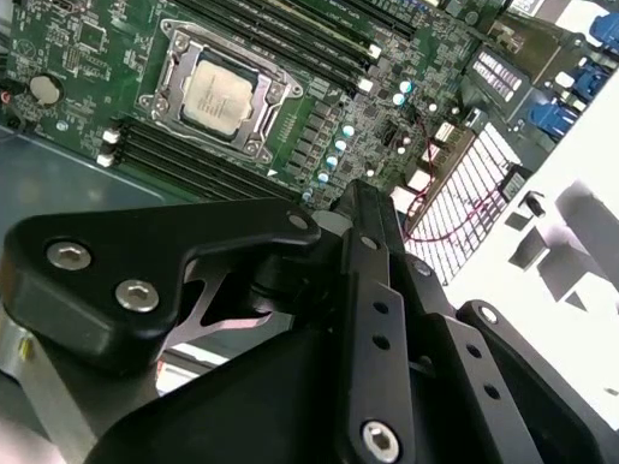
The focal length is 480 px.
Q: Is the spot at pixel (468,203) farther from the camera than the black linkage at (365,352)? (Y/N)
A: Y.
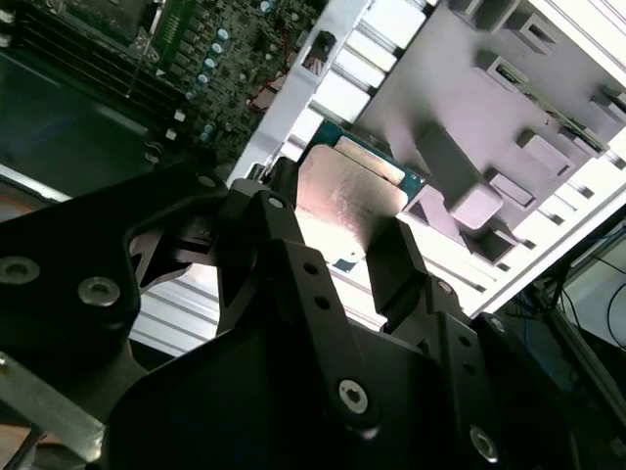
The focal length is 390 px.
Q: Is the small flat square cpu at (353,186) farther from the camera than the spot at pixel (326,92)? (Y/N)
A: N.
